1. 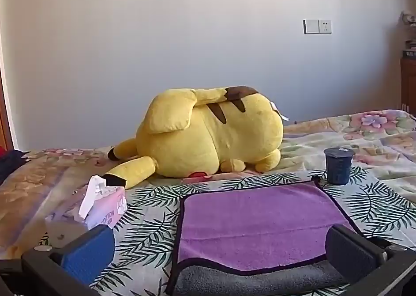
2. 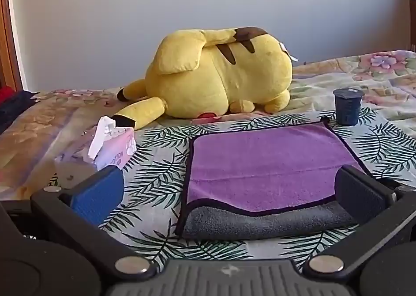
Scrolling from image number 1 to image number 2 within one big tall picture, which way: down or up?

down

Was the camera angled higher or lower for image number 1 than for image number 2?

higher

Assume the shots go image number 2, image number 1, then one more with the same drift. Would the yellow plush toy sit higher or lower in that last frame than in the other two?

lower

